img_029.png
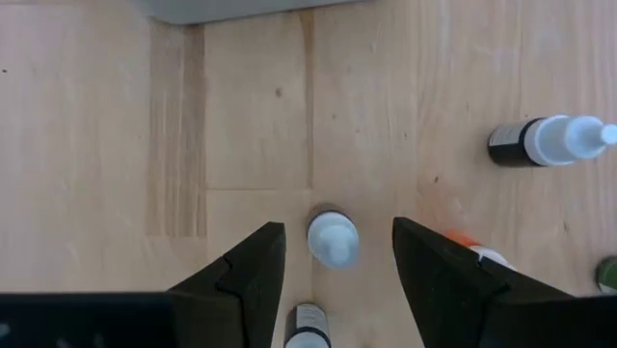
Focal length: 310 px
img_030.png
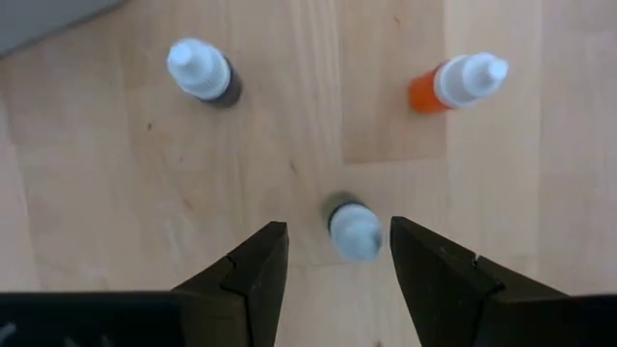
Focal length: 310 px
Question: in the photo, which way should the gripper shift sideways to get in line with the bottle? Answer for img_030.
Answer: Left.

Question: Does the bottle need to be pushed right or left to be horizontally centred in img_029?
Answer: Left.

